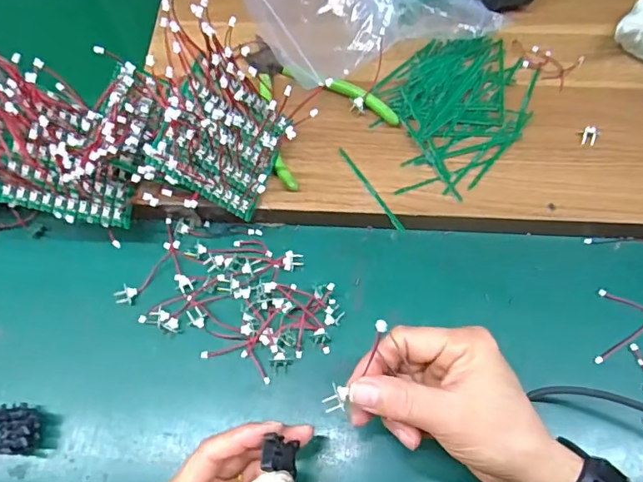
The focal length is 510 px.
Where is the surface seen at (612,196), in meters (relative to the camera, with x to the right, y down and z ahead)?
(0.222, -0.034, 0.377)

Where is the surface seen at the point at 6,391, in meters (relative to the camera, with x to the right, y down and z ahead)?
(-0.229, 0.111, 0.382)

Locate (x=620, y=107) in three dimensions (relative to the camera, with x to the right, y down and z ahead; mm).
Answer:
(244, -108, 410)

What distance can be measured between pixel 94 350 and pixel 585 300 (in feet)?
1.220

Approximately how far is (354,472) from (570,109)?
330mm

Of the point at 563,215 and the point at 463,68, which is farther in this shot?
the point at 463,68

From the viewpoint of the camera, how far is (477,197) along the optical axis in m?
0.387

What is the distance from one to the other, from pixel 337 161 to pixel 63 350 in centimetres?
25.2

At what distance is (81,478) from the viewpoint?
1.146 ft

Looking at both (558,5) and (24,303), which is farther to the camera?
(558,5)

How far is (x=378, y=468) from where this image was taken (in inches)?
13.39

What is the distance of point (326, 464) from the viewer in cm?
34.2

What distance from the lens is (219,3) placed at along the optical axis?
1.598ft

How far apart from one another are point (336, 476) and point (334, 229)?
187 millimetres

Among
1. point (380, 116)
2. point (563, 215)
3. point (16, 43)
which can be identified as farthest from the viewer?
point (16, 43)

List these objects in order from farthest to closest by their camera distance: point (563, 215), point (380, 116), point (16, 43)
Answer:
1. point (16, 43)
2. point (380, 116)
3. point (563, 215)

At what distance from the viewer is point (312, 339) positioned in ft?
1.225

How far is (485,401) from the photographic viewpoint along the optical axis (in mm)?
250

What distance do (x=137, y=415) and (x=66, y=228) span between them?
0.169m

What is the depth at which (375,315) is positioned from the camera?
1.250ft

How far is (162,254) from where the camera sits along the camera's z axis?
413mm

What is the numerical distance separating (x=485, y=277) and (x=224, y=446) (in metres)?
0.225
